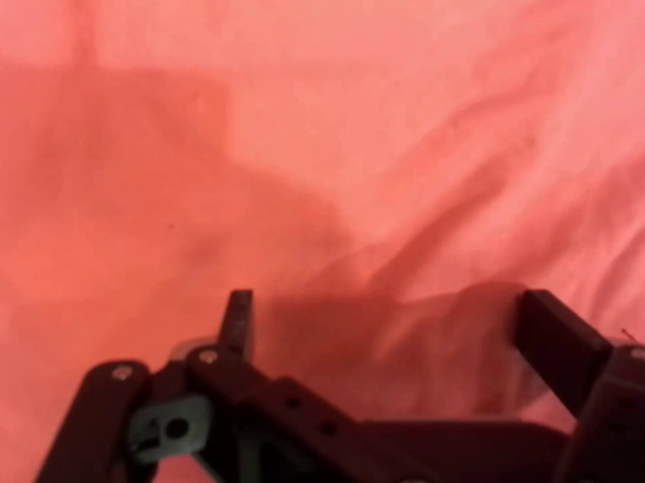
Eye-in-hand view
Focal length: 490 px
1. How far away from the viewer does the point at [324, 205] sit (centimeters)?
Approximately 16.0 cm
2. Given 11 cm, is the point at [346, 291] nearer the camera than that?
Nope
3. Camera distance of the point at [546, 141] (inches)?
Approximately 6.8 in
